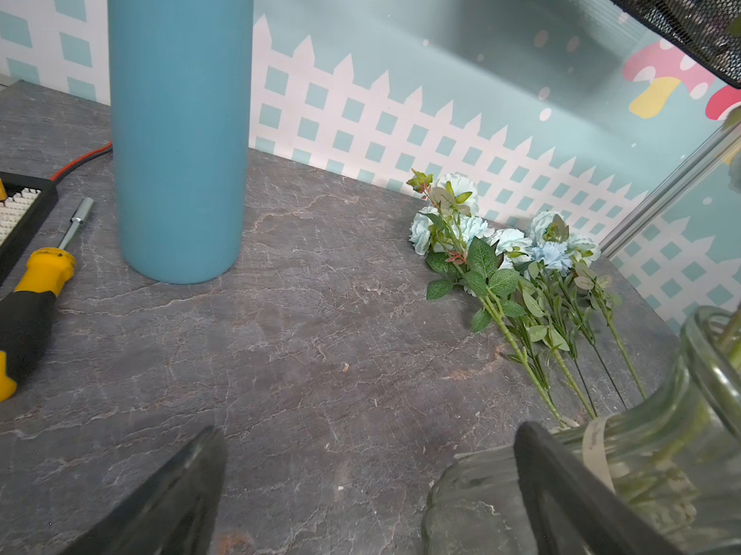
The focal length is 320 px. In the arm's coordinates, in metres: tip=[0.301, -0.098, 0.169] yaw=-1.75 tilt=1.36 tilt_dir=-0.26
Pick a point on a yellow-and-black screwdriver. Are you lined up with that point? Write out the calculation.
Yellow-and-black screwdriver: at (8, 339)
Where the gripper would land if it went straight down: below the picture
Gap right in the picture ≈ -0.177 m
Gap up in the picture ≈ 0.077 m
Picture right, in the arm's axes = (cos(yaw), sin(yaw)) = (cos(-1.75), sin(-1.75)) = (-0.178, -0.984)
Picture up, in the arm's axes = (-sin(yaw), cos(yaw)) = (0.984, -0.178)
Move = gap right × picture right + gap up × picture up = -0.177 × (-0.178, -0.984) + 0.077 × (0.984, -0.178) = (0.107, 0.160) m
Target = tip + move = (0.301, -0.098) + (0.107, 0.160) = (0.408, 0.062) m
Length of the move = √(0.107² + 0.160²) = 0.192 m
Lined up (within 0.02 m)? 0.192 ≥ 0.02, so no
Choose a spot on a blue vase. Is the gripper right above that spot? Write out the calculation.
Blue vase: at (181, 28)
Where the gripper would land if it went straight down: below the picture
Gap right in the picture ≈ -0.122 m
Gap up in the picture ≈ 0.163 m
Picture right, in the arm's axes = (cos(yaw), sin(yaw)) = (cos(-1.75), sin(-1.75)) = (-0.178, -0.984)
Picture up, in the arm's axes = (-sin(yaw), cos(yaw)) = (0.984, -0.178)
Move = gap right × picture right + gap up × picture up = -0.122 × (-0.178, -0.984) + 0.163 × (0.984, -0.178) = (0.182, 0.091) m
Target = tip + move = (0.301, -0.098) + (0.182, 0.091) = (0.483, -0.007) m
Length of the move = √(0.182² + 0.091²) = 0.203 m
Lined up (within 0.02 m)? 0.203 ≥ 0.02, so no
